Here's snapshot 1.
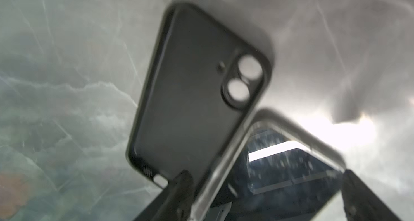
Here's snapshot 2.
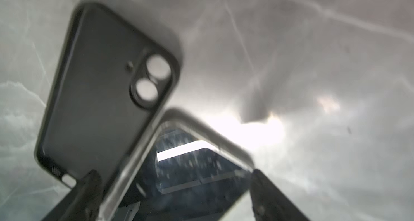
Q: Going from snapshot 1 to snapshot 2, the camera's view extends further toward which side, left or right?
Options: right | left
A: right
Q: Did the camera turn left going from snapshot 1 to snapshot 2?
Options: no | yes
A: no
